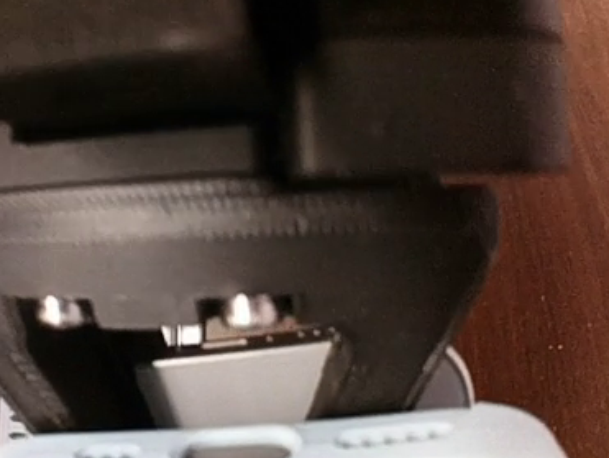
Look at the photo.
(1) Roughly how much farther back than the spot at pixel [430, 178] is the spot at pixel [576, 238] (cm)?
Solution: 26.8 cm
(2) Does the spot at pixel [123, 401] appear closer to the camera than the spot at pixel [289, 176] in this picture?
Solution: No
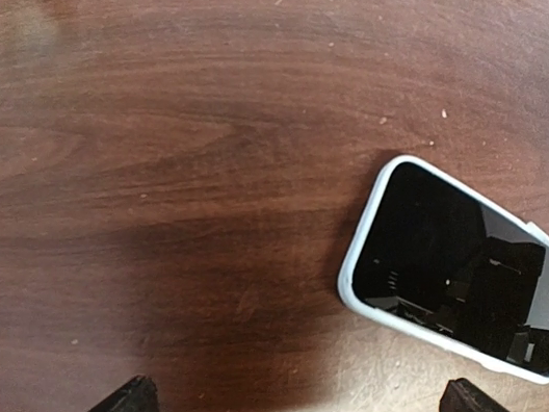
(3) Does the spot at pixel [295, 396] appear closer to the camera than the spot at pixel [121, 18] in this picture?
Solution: Yes
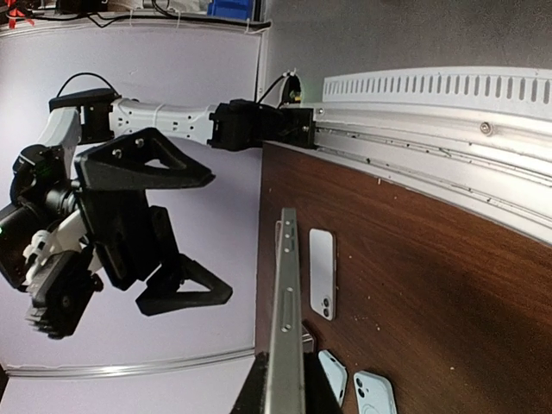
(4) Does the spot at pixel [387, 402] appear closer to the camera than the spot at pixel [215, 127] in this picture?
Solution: Yes
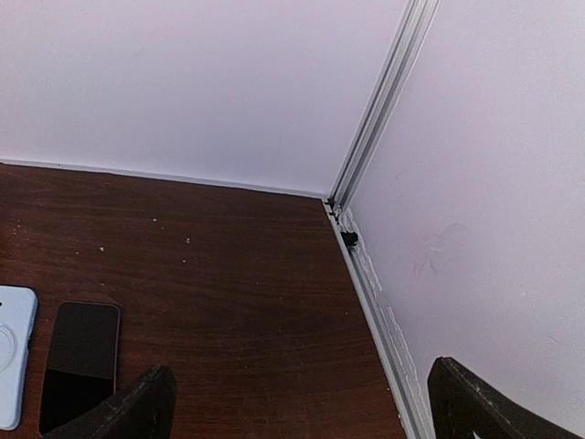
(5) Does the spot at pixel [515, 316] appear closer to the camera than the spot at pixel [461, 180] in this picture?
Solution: Yes
